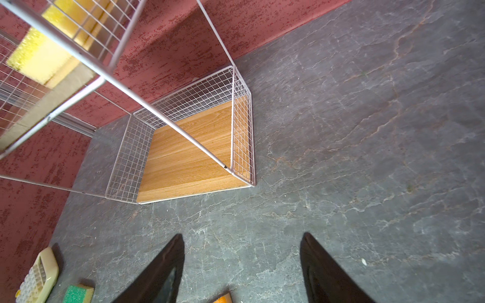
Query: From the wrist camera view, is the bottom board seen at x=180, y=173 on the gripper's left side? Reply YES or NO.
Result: YES.
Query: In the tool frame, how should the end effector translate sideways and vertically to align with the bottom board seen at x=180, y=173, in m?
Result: 0.123 left and 0.126 down
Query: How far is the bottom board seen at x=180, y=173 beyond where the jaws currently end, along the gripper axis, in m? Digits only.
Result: 0.246
